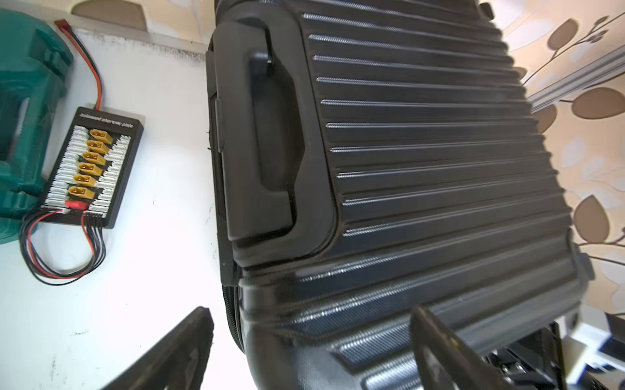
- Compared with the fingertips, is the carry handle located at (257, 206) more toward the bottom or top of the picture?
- The carry handle located at (257, 206) is closer to the top edge than the fingertips.
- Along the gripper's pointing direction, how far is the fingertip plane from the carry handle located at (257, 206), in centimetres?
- Close to 6.1 cm.
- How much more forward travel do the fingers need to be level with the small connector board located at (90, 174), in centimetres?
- The small connector board located at (90, 174) is 18.6 cm ahead.
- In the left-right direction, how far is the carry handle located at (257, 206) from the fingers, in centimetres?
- 3.5 cm left.
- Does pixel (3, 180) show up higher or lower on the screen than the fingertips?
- Pixel (3, 180) is higher in the frame.
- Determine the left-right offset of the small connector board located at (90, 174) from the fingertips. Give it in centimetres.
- 27.1 cm left.
